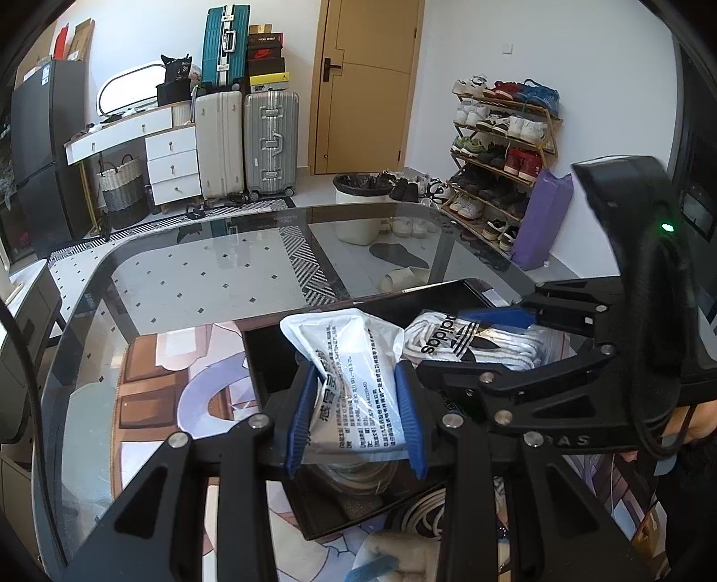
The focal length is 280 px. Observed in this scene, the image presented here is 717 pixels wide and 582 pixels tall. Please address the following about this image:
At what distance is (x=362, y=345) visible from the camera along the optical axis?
12.7 centimetres

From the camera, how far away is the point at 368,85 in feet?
5.964

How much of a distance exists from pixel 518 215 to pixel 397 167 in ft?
5.039

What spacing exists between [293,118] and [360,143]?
0.918m

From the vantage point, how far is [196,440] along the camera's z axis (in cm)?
6.9

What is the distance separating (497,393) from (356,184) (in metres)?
1.294

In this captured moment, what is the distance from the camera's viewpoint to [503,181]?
56.32 inches

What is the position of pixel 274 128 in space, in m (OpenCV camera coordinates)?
(-0.511, -1.035, 1.402)

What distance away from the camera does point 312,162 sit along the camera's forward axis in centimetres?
213.1

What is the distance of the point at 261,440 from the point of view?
0.070 meters

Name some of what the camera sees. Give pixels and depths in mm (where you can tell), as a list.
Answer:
- glass table [201,278]
- white printed packet [353,381]: 117 mm
- printed mat [152,381]: 183 mm
- black box [265,353]: 160 mm
- soft plush toy [398,555]

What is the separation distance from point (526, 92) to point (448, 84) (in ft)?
3.151

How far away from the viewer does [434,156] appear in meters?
2.074

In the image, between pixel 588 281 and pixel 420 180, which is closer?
pixel 588 281

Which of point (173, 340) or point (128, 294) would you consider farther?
point (128, 294)

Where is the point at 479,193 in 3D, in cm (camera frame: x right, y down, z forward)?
(74.9, -64.2, 148.6)

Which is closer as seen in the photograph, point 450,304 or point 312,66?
point 450,304

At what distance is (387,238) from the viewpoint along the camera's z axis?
0.447m
